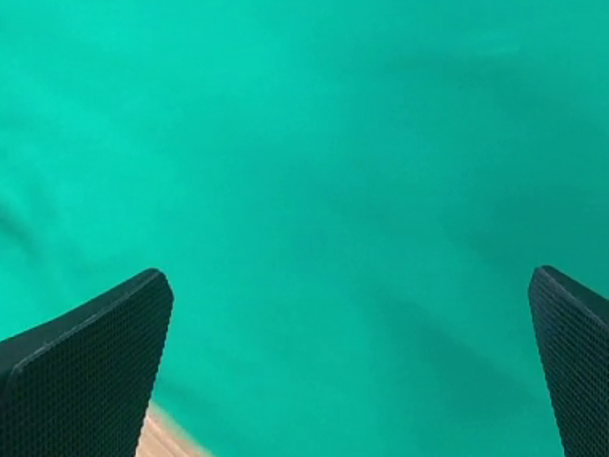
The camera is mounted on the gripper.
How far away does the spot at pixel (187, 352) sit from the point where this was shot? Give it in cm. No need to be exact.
It's roughly 29 cm from the lens.

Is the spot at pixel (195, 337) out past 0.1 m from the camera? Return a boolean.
true

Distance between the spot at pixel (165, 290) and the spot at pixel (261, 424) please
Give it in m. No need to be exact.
~0.14 m

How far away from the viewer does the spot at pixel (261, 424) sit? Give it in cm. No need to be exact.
27 cm, roughly.

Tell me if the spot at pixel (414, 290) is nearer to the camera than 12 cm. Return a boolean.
false

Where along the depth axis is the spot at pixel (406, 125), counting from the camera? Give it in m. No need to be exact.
The depth is 0.22 m.

